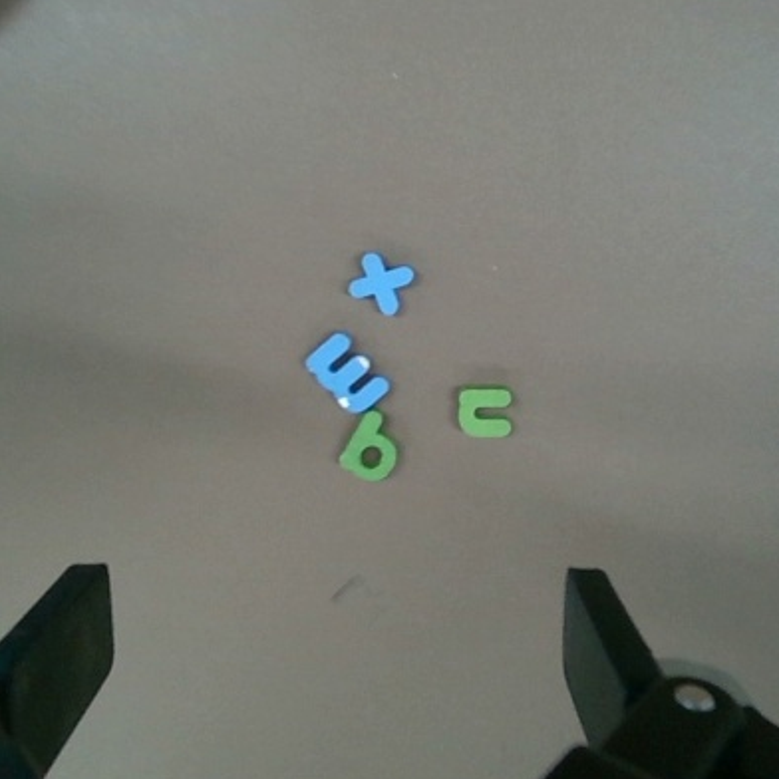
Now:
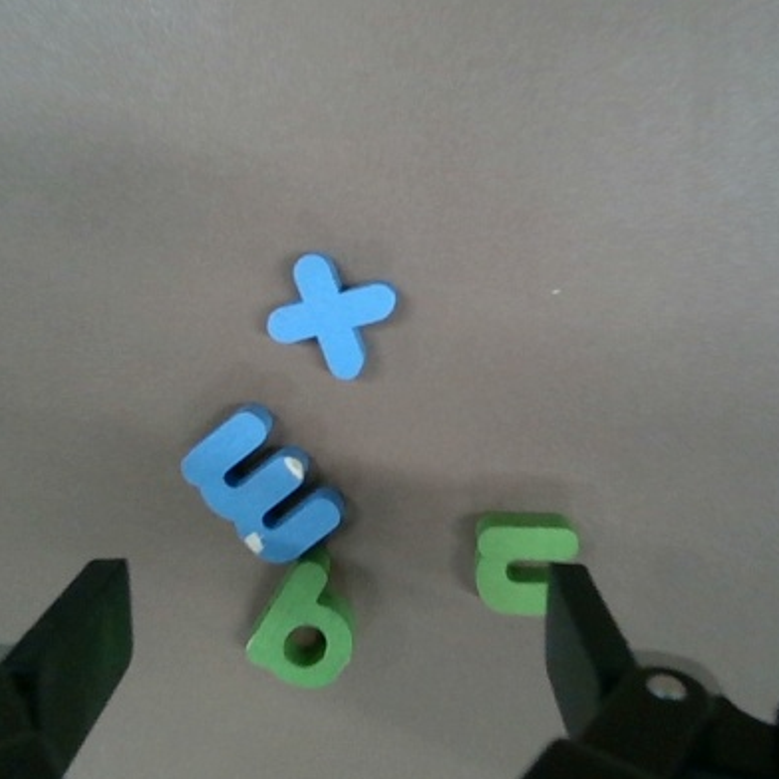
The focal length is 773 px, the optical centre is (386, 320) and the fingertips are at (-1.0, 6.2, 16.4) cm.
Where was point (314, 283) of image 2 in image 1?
[372, 267]
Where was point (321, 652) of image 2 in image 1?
[379, 461]
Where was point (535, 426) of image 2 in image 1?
[488, 338]
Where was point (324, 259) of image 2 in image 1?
[377, 254]
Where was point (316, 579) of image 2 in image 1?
[376, 420]
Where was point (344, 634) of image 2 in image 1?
[391, 451]
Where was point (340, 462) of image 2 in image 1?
[387, 359]
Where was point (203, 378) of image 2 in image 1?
[314, 317]
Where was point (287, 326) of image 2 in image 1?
[358, 289]
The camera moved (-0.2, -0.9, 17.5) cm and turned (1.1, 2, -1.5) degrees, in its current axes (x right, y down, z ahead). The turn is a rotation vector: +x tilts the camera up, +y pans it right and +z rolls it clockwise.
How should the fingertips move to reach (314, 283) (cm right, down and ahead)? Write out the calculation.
In image 1: (372, 267)
Lens distortion: small
With the camera's turn undone = (372, 267) rotated by (-1.1, -2, 1.5) degrees = (346, 281)
Parallax in x = 346 - 314 = 32 px
Pixels from centre = 346 - 386 = -40 px
Depth = (focal length * move right - pixels from centre * move ahead) / parallax = (773 * (-0.2) - (-40) * 17.5) / 32 = (-154.6 - (-700)) / 32 = 545.4 / 32 = 17.0 cm
Right of the camera = (x - centre x) * depth / focal length = (314 - 386) * 17.0 / 773 = -1.6 cm
Down from the camera = (y - centre y) * depth / focal length = (283 - 320) * 17.0 / 773 = -0.8 cm
Offset = (right, down, depth) - fingertips = (-1.6, -0.8, 17.0) - (-1.0, 6.2, 16.4) = (-0.6, -7.0, 0.6) cm
Between the fingers? no
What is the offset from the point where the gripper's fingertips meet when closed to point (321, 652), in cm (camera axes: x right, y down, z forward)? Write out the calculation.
In image 1: (379, 461)
Lens distortion: small
With the camera's turn undone = (379, 461) rotated by (-1.1, -2, 1.5) degrees = (348, 476)
Parallax in y = 476 - 652 = -176 px
Pixels from centre = 476 - 320 = 156 px
Depth = (focal length * move down - pixels from centre * move ahead) / parallax = (773 * (-0.9) - 156 * 17.5) / (-176) = (-695.7 - 2730) / (-176) = -3425.7 / (-176) = 19.5 cm
Right of the camera = (x - centre x) * depth / focal length = (321 - 386) * 19.5 / 773 = -1.6 cm
Down from the camera = (y - centre y) * depth / focal length = (652 - 320) * 19.5 / 773 = 8.4 cm
Offset = (right, down, depth) - fingertips = (-1.6, 8.4, 19.5) - (-1.0, 6.2, 16.4) = (-0.6, 2.2, 3.1) cm
Between the fingers? no
